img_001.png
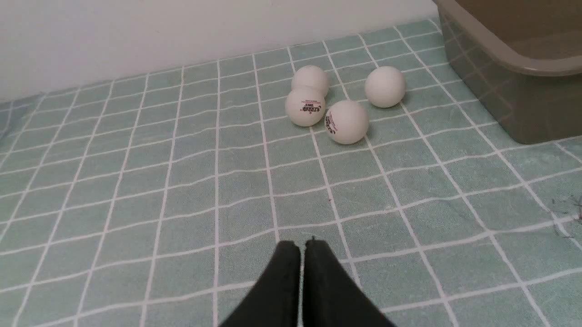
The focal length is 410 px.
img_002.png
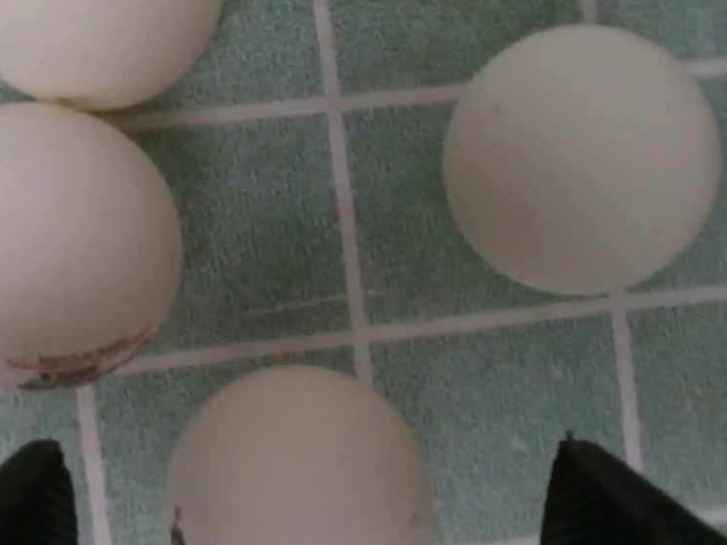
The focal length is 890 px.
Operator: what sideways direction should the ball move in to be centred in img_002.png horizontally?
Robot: Left
